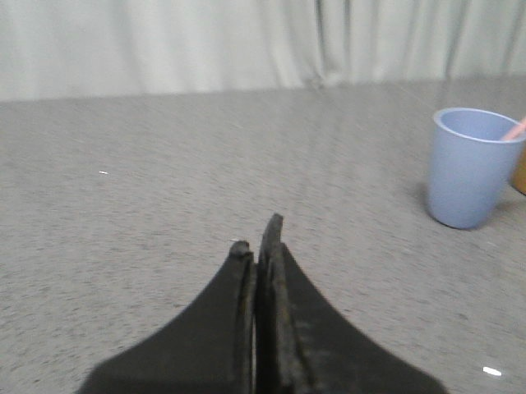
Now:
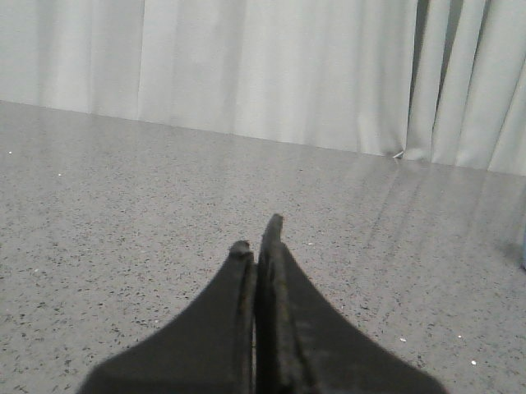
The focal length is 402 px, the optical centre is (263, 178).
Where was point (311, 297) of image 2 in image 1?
on the gripper
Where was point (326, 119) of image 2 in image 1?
[239, 58]
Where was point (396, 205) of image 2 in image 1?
[315, 155]
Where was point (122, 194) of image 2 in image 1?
[32, 220]
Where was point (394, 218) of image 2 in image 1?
[313, 174]
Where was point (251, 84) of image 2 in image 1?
[149, 35]
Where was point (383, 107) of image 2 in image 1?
[294, 35]
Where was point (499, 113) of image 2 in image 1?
[408, 20]
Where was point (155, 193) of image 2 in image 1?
[69, 208]
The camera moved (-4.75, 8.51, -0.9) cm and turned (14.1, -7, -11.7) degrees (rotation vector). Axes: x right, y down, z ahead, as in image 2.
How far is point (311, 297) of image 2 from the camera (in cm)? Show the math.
Same point in image 1: it moves with the camera, so can't triangulate
Estimated depth ≈ 8.3 cm
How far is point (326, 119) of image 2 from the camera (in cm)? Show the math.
Same point in image 1: (239, 58)
Lens distortion: small
Without the rotation = (239, 58) rotated by (-14.1, 7, 11.7) degrees = (302, 162)
Disparity in y = 162 − 119 = 43 px
Pixels from centre = 162 − 178 = -16 px
Depth = (focal length × move down − pixels from centre × move ahead) ÷ disparity = (402 × 8.51 − (-16) × (-0.9)) ÷ 43 = (3421.02 − 14.4) ÷ 43 = 3406.62 ÷ 43 = 79.2 cm
